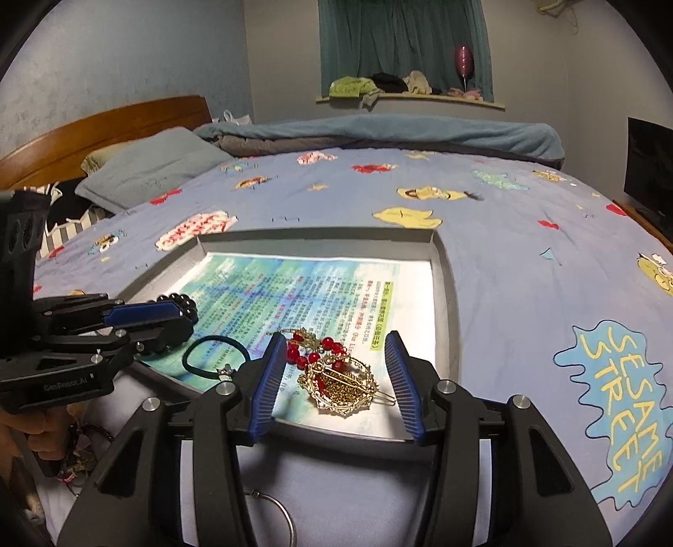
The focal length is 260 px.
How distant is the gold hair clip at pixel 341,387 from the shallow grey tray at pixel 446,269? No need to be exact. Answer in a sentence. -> They're about 11 centimetres apart.
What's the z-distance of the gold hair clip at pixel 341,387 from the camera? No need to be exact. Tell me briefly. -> Roughly 14 centimetres from the viewpoint.
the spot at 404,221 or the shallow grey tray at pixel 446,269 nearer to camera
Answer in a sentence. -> I'd say the shallow grey tray at pixel 446,269.
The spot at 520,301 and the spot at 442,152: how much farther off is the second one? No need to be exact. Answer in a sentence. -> That's about 70 centimetres.
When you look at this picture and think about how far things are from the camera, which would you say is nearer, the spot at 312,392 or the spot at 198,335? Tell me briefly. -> Looks like the spot at 312,392.
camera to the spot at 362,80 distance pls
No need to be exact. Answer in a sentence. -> That's 170 centimetres.
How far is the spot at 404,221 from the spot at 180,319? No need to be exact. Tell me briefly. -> Somewhere around 28 centimetres.
